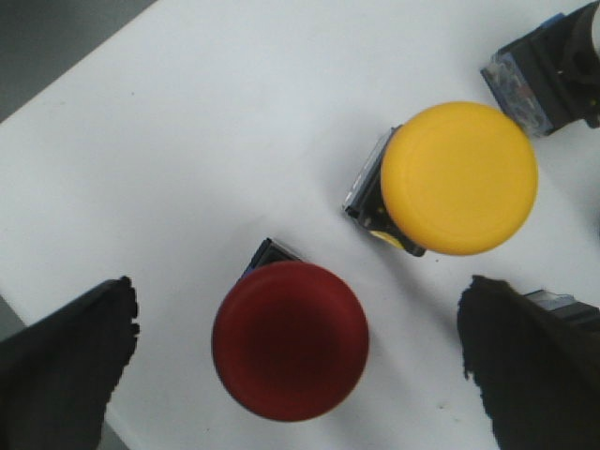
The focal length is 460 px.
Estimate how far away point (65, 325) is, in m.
0.085
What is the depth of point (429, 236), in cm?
11.2
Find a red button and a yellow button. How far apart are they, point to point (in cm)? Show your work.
Red button: at (289, 340), depth: about 10.9 cm
Yellow button: at (458, 177), depth: about 11.2 cm
Gap across the image: about 5.6 cm
Depth gap = 11.2 - 10.9 = 0.3 cm
Total distance = sqrt(gap across the image^2 + depth gap^2) = sqrt(5.6^2 + 0.3^2) = 5.6 cm
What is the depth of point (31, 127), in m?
0.182
